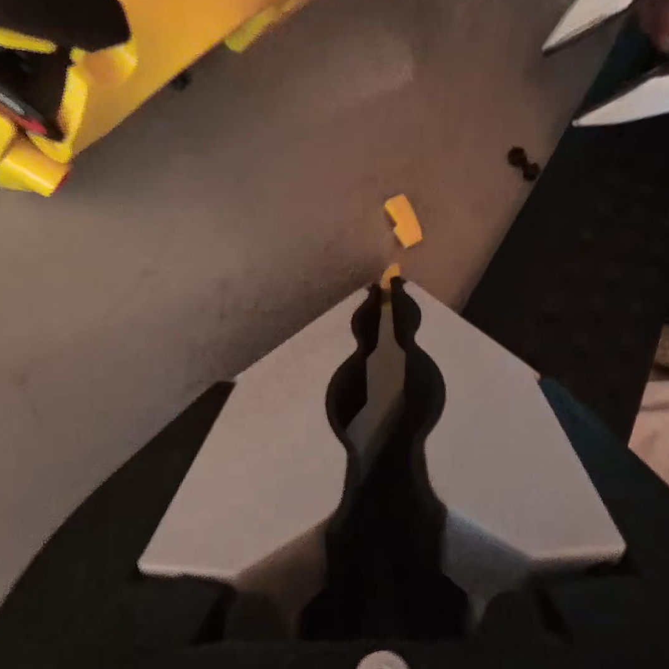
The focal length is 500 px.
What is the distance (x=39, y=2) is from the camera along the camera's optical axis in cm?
6.6

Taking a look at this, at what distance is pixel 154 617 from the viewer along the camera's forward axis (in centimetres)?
6.2

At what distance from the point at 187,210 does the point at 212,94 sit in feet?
0.107

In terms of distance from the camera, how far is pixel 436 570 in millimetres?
145

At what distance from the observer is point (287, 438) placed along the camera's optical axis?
84 millimetres

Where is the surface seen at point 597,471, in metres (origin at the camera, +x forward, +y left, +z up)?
(0.073, -0.041, -0.021)

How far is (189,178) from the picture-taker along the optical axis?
131 mm

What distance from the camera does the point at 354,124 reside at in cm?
16.3

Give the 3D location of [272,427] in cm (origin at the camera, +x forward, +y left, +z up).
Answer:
(8.7, 1.0, -1.6)

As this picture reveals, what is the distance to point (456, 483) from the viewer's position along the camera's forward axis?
74 mm

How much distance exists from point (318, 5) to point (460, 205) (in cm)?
8.1

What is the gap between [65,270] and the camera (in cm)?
11.6

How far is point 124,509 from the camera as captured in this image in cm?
7.5

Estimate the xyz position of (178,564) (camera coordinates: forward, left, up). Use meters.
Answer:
(0.068, 0.019, -0.029)
